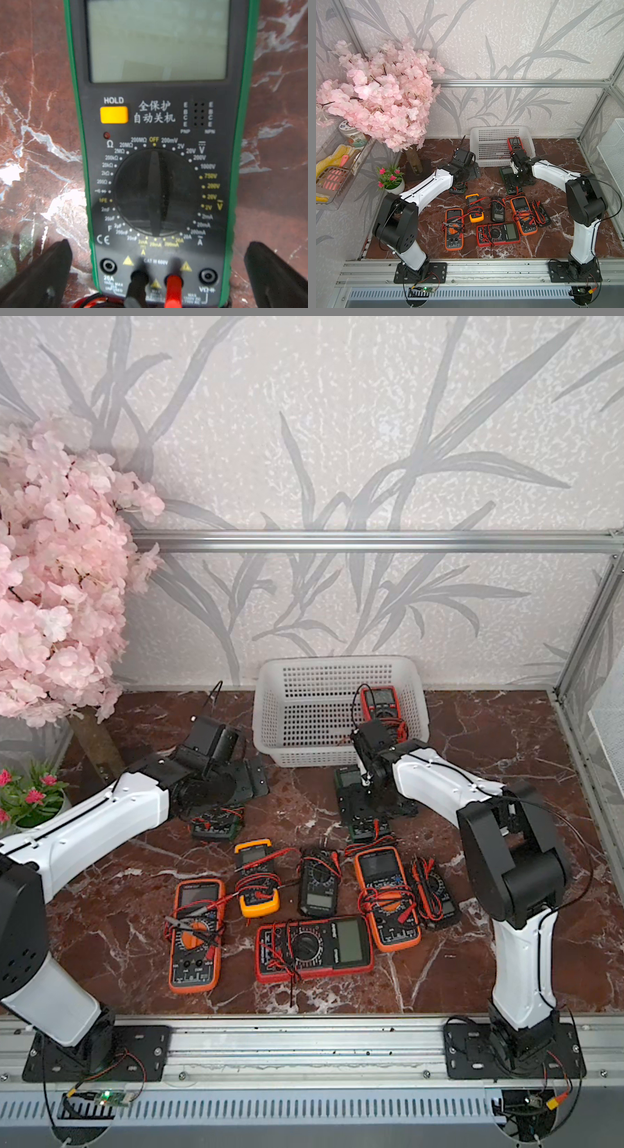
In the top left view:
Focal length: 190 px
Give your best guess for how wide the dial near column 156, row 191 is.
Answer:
Side to side, the width of the dial near column 156, row 191 is about 1.7 in.
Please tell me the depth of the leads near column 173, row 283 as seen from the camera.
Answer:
Along the camera's viewing axis, the leads near column 173, row 283 is 3.9 in out.
